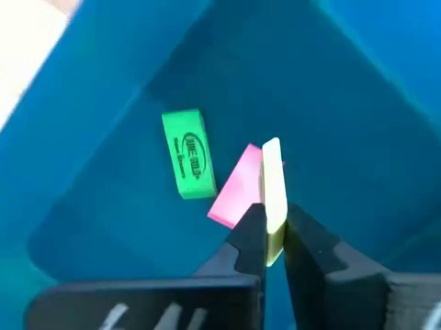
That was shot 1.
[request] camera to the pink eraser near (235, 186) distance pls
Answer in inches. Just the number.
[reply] 6.4
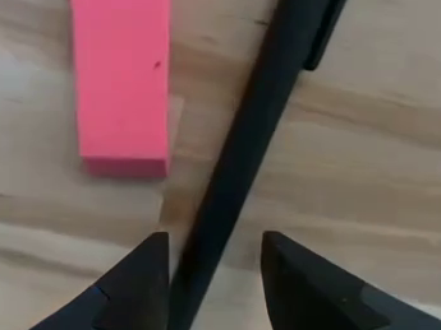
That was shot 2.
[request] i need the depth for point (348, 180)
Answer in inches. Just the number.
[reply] 4.3
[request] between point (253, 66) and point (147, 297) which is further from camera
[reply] point (253, 66)
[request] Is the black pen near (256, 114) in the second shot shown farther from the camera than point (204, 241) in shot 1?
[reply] No.
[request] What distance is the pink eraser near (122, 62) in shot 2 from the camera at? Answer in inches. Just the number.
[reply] 3.6
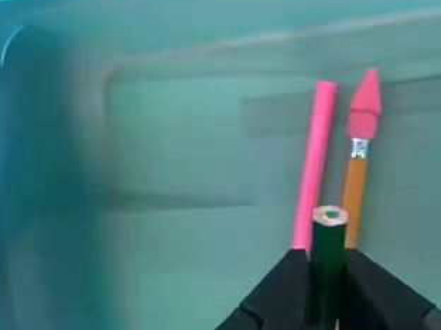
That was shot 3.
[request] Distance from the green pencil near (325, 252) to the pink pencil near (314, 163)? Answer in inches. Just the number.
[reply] 3.6
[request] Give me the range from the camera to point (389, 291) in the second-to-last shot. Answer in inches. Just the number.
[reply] 4.8
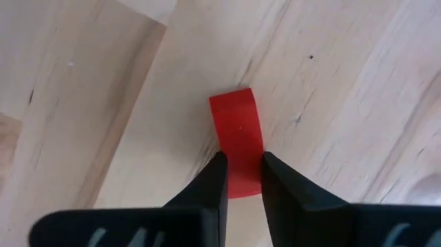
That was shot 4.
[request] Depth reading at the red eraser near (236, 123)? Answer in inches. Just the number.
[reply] 3.6
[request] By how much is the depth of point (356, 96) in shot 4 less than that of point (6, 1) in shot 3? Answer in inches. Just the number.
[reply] 2.8
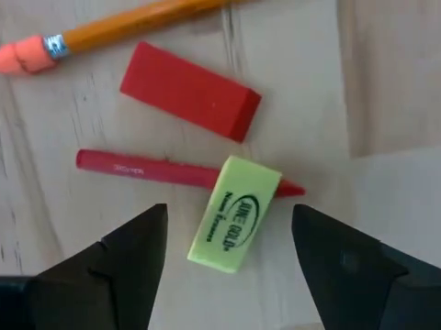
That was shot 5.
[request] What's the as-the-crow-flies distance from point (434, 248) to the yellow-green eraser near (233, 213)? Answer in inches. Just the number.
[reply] 3.7
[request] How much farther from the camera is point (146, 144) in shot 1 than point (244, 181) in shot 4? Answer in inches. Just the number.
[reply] 2.8
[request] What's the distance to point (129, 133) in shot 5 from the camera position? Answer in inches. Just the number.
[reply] 4.6
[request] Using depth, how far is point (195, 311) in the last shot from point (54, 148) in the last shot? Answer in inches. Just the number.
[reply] 3.6
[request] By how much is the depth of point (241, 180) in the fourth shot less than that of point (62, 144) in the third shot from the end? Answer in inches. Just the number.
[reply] 4.5
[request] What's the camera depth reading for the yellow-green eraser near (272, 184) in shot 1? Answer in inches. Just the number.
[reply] 4.1
